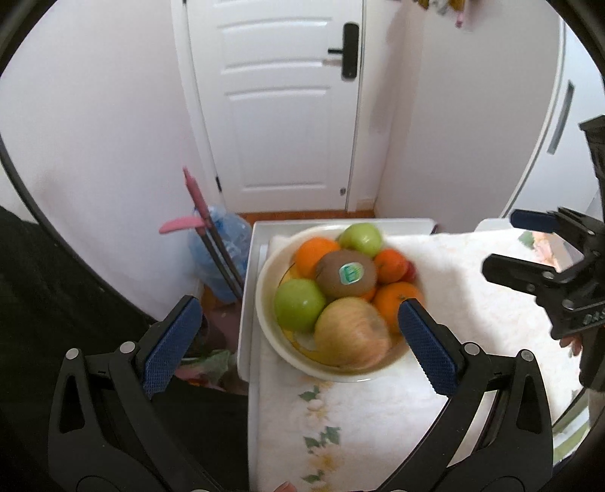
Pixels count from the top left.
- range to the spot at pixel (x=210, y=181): 123.5 cm
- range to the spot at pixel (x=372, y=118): 100.6 cm
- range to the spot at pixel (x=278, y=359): 21.9 cm
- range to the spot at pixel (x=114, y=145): 46.7 cm
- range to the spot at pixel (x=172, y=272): 82.8 cm
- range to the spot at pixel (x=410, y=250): 31.8 cm
